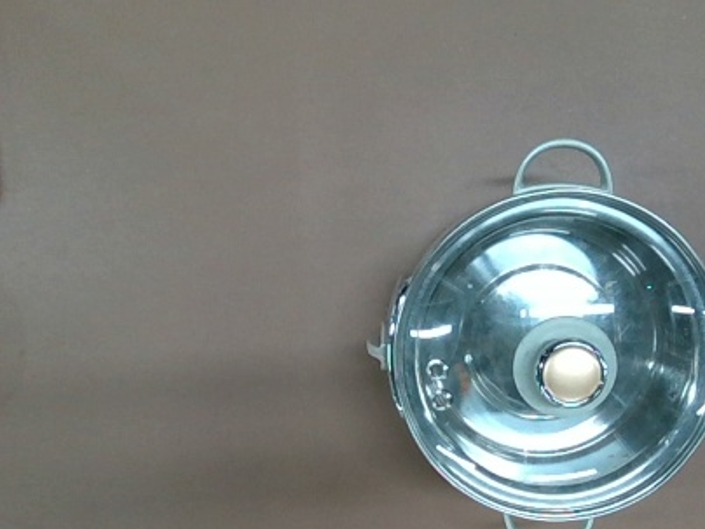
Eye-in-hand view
Can you tell how far the pot @ <548, 351> is from the camera?
1. 17.7 in
2. 10.3 in
Answer: 1
Planning a pinch grasp on the pot @ <548, 351>: how wide is it?
1. 19.4 in
2. 9.6 in
Answer: 2
